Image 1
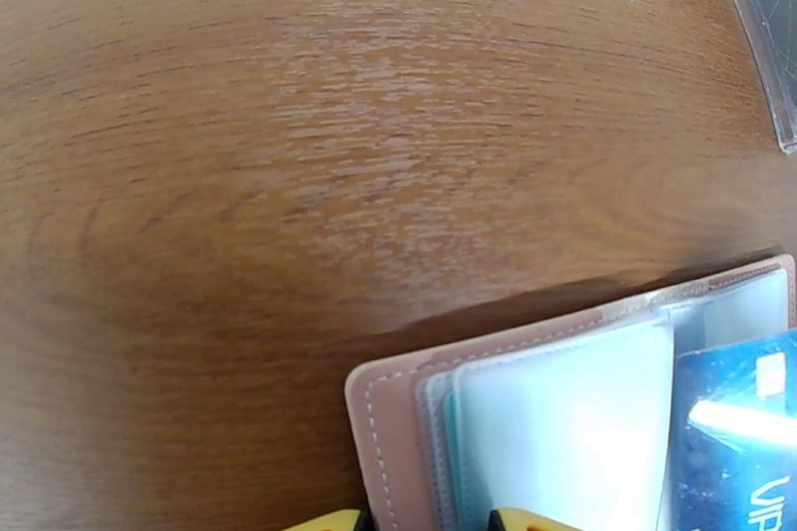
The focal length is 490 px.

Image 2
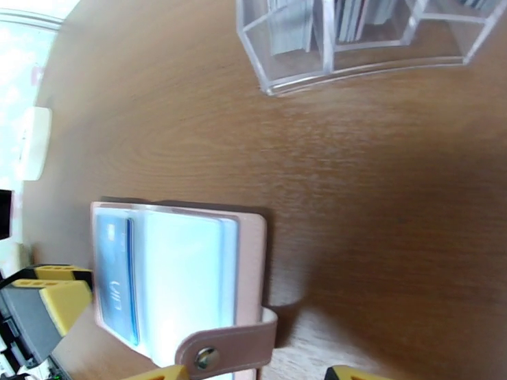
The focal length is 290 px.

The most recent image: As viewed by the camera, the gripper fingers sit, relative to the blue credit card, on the right.
